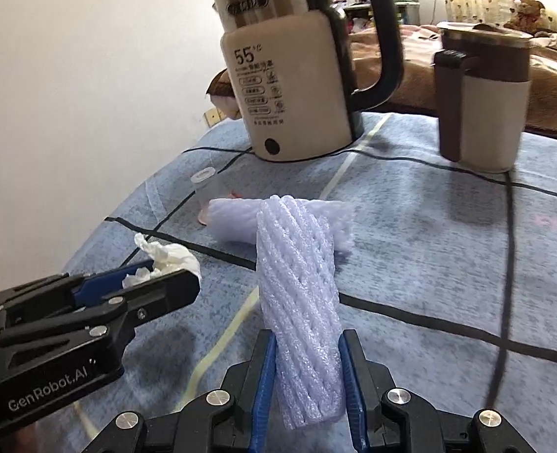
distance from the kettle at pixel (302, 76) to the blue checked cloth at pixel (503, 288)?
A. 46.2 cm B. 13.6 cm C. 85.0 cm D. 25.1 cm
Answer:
D
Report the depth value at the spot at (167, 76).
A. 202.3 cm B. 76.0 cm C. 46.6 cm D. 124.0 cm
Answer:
D
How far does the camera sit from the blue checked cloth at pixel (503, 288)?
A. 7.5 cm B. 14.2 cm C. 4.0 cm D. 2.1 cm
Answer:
B
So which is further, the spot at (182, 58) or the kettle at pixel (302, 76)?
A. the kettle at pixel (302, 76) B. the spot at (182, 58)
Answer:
B
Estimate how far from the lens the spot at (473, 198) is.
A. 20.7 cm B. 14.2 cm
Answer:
A
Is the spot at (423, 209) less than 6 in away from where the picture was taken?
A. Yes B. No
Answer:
B
